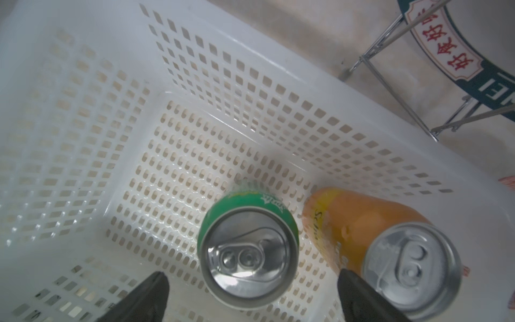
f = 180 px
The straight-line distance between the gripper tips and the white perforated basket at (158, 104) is one hundred ninety-three millimetres.
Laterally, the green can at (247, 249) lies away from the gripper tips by four millimetres to the left.
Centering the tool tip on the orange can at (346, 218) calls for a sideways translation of sixty-six millimetres to the right.
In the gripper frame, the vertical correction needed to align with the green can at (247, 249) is three millimetres up.
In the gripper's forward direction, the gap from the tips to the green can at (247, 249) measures eleven millimetres.
